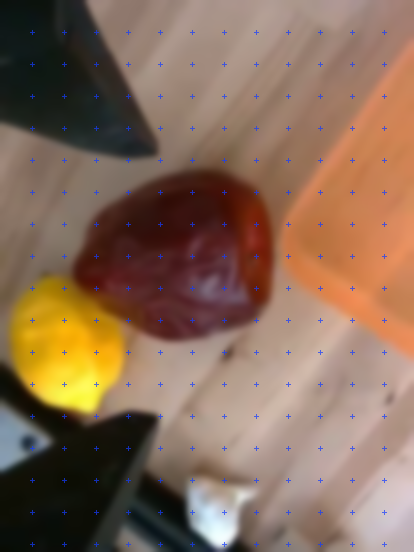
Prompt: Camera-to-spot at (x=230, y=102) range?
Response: Approx. 19.5 cm.

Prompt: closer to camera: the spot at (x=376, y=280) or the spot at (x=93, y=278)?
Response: The spot at (x=93, y=278).

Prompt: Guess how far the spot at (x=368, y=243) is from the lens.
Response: Approx. 19.4 cm.

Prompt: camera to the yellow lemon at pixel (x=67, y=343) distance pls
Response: Approx. 18.2 cm.

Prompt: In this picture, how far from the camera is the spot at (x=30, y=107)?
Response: Approx. 7.6 cm.

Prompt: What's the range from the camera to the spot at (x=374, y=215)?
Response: Approx. 19.1 cm.

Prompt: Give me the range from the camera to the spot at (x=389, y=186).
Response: Approx. 18.8 cm.

